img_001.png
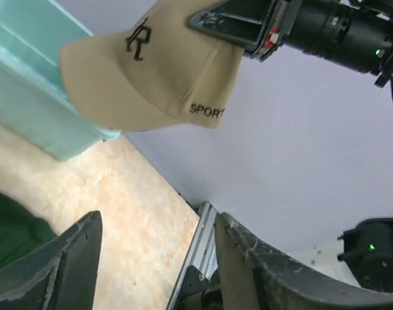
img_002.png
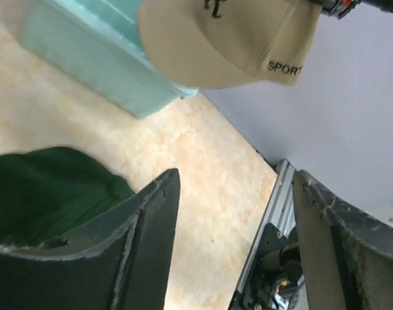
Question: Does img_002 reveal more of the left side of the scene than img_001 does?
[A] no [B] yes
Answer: [B] yes

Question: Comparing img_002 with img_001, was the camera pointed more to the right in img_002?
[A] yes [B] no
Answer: [B] no

